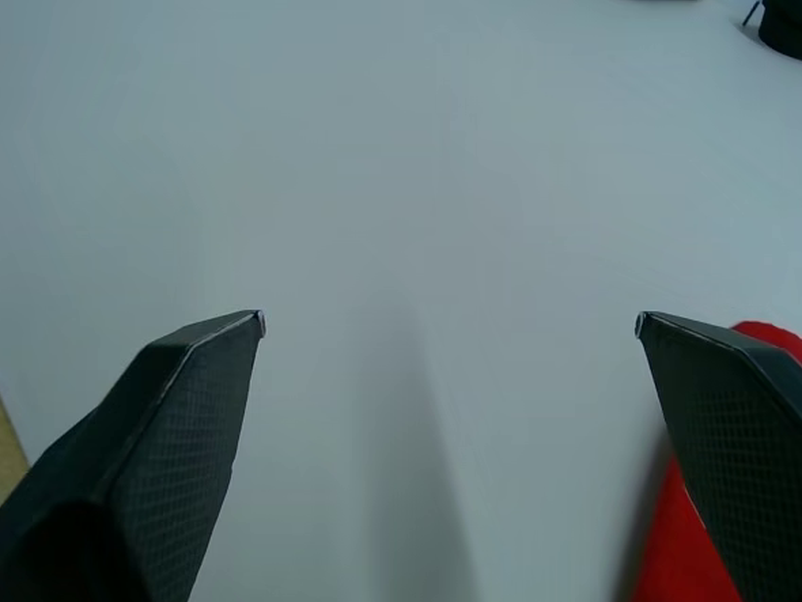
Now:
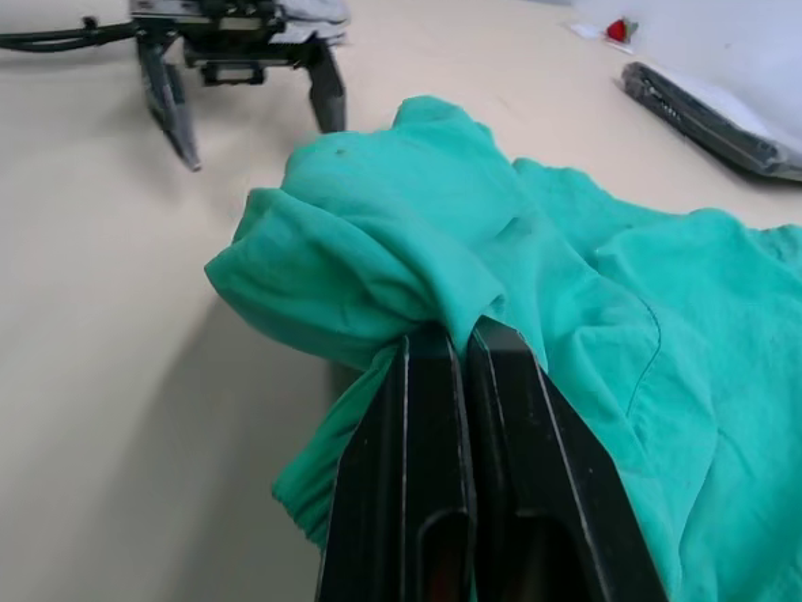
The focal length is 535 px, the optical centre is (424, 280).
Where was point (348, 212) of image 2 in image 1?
out of view
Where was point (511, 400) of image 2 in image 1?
on the gripper
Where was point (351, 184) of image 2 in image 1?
out of view
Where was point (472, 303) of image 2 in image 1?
out of view
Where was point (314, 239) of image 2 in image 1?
out of view
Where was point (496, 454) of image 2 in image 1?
on the gripper
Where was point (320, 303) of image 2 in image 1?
out of view
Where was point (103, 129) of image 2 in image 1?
out of view
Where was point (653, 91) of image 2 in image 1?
out of view
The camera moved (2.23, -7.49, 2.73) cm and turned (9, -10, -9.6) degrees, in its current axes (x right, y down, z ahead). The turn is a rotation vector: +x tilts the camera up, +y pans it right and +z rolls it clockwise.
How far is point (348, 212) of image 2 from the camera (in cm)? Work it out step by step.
In image 1: out of view, so can't triangulate
Depth ≈ 10.5 cm
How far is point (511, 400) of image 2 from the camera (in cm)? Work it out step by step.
In image 1: it moves with the camera, so can't triangulate
Depth ≈ 6.8 cm
